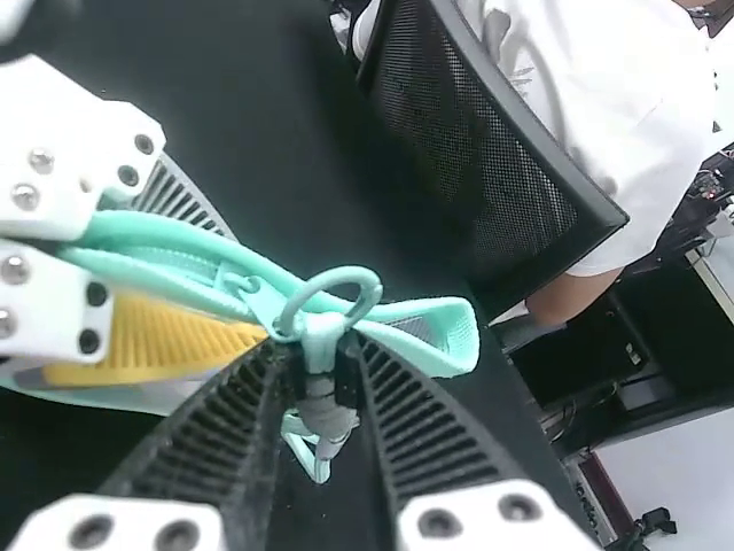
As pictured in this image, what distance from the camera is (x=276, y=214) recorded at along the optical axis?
44.7cm

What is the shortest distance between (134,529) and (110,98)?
0.407 meters

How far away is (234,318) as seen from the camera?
0.473 feet

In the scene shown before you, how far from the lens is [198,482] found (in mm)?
80

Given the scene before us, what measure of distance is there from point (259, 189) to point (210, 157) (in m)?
0.048

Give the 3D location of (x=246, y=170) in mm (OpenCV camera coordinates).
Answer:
(-99, -84, 451)

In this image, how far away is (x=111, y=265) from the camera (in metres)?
0.128

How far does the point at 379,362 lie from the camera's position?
0.376ft

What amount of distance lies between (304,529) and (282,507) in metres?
0.019

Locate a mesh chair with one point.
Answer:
(493,161)

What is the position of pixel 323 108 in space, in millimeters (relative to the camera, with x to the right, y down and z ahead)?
(-40, -176, 578)

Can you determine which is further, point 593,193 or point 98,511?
point 593,193

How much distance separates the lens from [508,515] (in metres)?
0.075

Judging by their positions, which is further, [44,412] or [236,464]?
[44,412]

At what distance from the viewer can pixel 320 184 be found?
0.505m

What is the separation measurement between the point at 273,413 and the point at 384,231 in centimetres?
43.2

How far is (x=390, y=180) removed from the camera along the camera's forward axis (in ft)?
1.919

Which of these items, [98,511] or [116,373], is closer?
[98,511]
